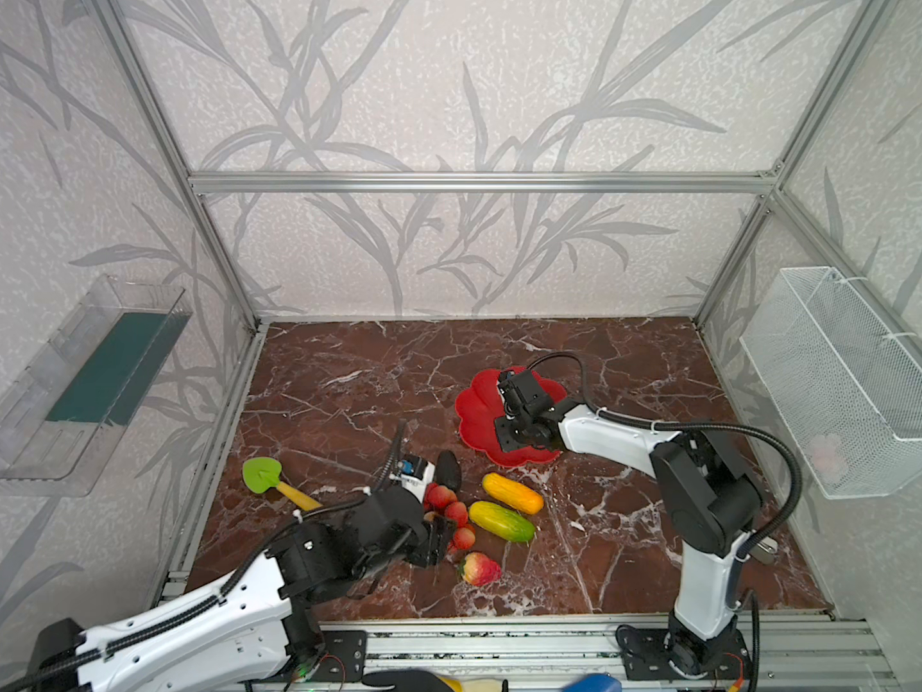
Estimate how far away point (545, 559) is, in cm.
85.6
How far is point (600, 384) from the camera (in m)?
1.11
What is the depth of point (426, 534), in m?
0.65
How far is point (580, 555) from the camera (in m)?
0.86
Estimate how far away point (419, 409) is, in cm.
106.7
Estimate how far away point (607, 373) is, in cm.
113.4
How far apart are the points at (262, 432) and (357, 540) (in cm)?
56.5
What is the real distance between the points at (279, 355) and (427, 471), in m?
0.65
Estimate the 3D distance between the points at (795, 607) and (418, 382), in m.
0.82
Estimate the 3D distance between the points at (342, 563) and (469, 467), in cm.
46.4
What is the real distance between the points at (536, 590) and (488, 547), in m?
0.11
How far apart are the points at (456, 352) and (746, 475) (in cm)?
73.4
